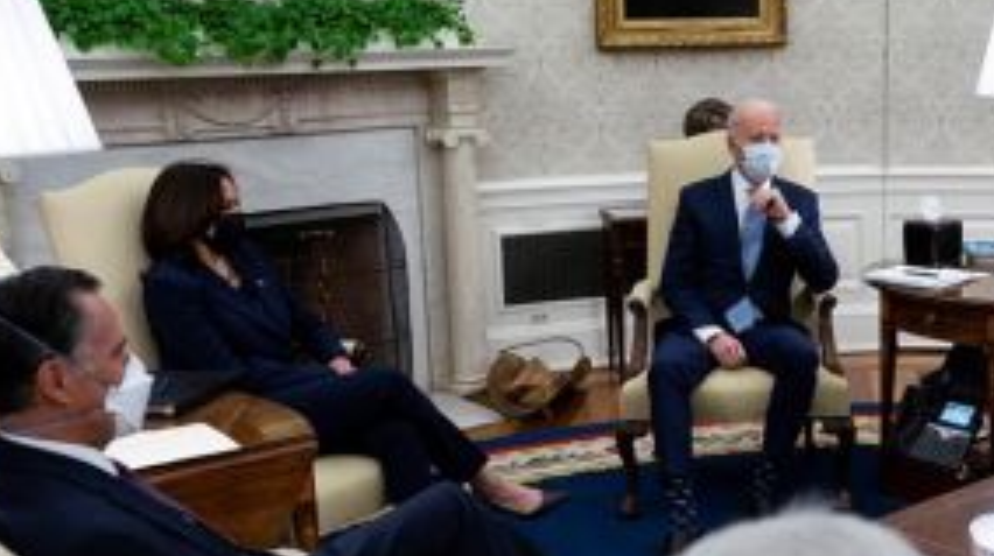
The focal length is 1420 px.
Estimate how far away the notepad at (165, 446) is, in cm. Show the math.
Endpoints: (108, 456), (228, 435)
Physical size ≈ 25.5 cm
Size in pixels = √((228 − 108)² + (456 − 435)²) = 122 px
Distance from the camera = focal length × physical size ÷ size in pixels = 1420 × 25.5 ÷ 122 = 296.8 cm
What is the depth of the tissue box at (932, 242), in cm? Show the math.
Endpoints: (902, 242), (963, 242)
Physical size ≈ 20.7 cm
Size in pixels = 963 − 902 = 61 px
Distance from the camera = focal length × physical size ÷ size in pixels = 1420 × 20.7 ÷ 61 = 481.9 cm
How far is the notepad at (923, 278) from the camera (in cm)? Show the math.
Endpoints: (865, 273), (977, 279)
Physical size ≈ 35.6 cm
Size in pixels = √((977 − 865)² + (279 − 273)²) = 112 px
Distance from the camera = focal length × physical size ÷ size in pixels = 1420 × 35.6 ÷ 112 = 451.4 cm
